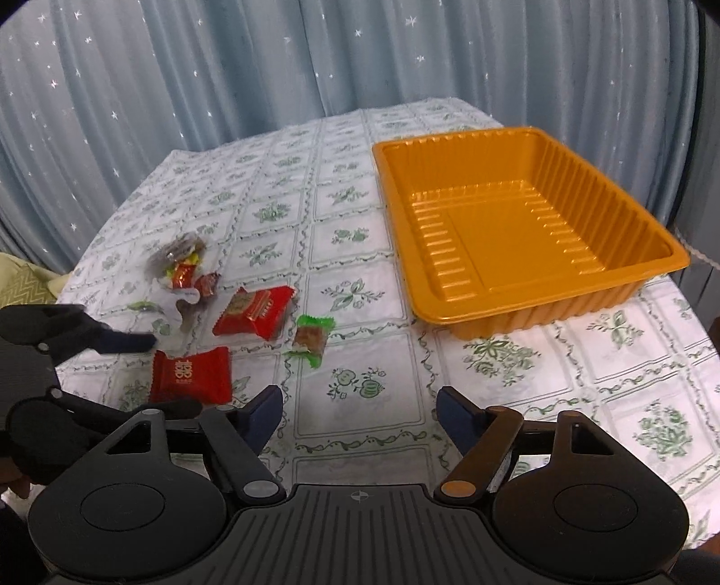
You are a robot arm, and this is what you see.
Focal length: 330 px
**Question:** How much further from the lens than the point at <261, 203> is the point at <309, 82>?
**Answer:** 229 millimetres

**Question:** Which lies at the greater depth: the point at <331, 170> or the point at <457, 549>?
**Answer:** the point at <331, 170>

**Question:** camera to the point at <533, 131> distance pls
**Answer:** 325 millimetres

**Question:** Guess how far the point at <242, 377> is from the lens.
**Answer:** 248 millimetres

**Question:** What's the range from the camera to the point at <628, 398>?
**Answer:** 168 millimetres

